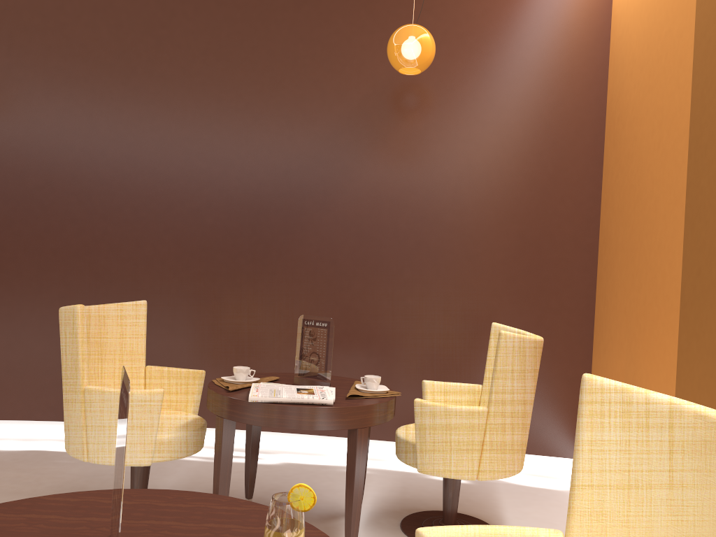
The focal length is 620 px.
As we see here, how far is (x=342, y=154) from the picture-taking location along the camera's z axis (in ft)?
14.4

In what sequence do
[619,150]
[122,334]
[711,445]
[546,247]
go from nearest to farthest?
[711,445]
[122,334]
[619,150]
[546,247]

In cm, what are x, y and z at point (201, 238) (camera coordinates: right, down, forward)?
(-110, -21, 437)

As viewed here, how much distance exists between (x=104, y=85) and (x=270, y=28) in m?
1.23

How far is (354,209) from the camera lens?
436cm

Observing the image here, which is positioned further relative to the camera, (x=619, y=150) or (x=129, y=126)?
(x=129, y=126)

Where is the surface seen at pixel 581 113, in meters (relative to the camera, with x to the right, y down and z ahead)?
(1.52, -1.05, 4.22)

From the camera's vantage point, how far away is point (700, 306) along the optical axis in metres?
2.46

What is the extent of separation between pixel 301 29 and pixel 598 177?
231 centimetres

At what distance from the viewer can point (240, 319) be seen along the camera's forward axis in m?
4.37

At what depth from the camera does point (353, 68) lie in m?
4.39

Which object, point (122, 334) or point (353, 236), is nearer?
point (122, 334)

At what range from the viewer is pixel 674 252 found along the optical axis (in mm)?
2772

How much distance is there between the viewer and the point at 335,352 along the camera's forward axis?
4.35 m

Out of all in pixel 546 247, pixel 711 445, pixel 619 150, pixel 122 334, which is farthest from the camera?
pixel 546 247

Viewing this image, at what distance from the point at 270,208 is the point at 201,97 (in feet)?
3.05

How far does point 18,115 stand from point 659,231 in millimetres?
4061

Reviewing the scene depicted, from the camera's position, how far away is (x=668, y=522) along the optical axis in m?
1.20

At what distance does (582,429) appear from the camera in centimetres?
134

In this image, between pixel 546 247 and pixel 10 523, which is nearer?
pixel 10 523

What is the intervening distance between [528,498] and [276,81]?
3192mm

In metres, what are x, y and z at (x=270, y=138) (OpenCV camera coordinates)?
(-0.62, -0.92, 4.40)

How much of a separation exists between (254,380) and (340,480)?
118cm
